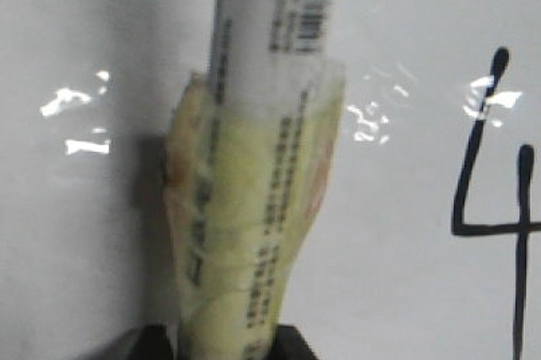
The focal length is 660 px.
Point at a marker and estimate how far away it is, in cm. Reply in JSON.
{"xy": [253, 135], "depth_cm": 9.1}
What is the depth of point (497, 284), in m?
0.167
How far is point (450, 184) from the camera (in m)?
0.153
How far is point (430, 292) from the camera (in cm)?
15.9
